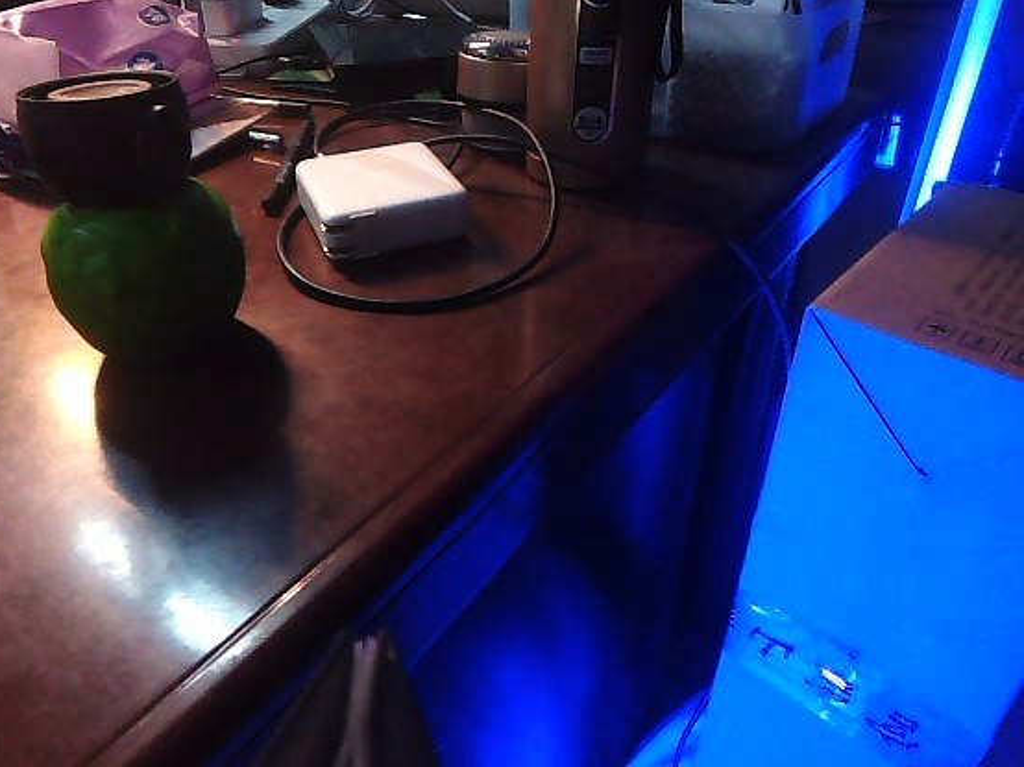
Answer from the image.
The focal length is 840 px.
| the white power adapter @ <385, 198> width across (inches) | 3.3 |
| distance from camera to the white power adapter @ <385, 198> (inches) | 17.2 |
